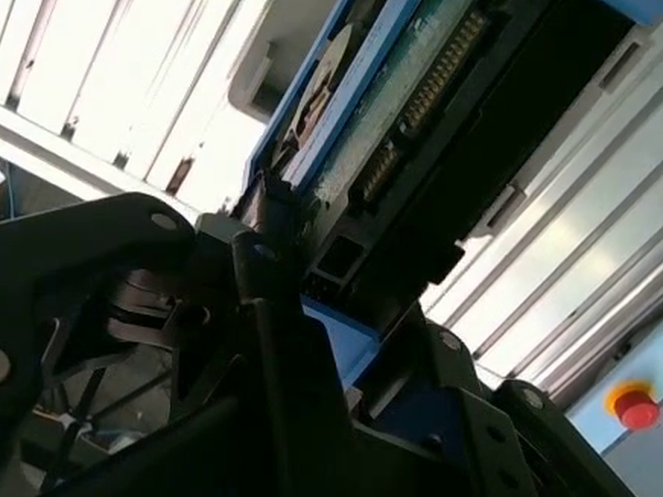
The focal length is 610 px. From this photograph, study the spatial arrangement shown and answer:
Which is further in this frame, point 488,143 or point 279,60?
point 279,60

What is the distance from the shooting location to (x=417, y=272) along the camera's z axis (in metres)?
0.121

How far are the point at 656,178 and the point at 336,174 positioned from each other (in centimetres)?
38.2

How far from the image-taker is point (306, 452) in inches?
2.81

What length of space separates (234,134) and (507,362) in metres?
0.292

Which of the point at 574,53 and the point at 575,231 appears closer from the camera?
the point at 574,53

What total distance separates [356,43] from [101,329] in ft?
0.348

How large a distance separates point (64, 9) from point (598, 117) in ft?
1.150

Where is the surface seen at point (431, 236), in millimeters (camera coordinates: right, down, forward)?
(19, -2, 117)

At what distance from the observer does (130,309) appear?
10.4 cm

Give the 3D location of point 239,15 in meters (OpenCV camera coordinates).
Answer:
(-0.057, -0.144, 0.376)

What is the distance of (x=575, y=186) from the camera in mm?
439

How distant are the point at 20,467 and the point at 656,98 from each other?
44.1cm

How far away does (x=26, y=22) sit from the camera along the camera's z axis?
372mm

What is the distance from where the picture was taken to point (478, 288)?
478 mm

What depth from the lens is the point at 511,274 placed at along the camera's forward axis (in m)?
0.472

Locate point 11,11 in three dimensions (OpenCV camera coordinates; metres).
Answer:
(-0.201, -0.149, 0.369)

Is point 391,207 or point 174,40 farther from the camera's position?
point 174,40

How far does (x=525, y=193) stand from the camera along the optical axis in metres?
0.408

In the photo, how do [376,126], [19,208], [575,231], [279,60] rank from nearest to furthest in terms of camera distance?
1. [376,126]
2. [279,60]
3. [575,231]
4. [19,208]

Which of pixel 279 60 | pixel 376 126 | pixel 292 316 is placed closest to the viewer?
pixel 292 316

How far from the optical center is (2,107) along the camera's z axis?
1.295ft

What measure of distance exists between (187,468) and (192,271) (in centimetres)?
4.7
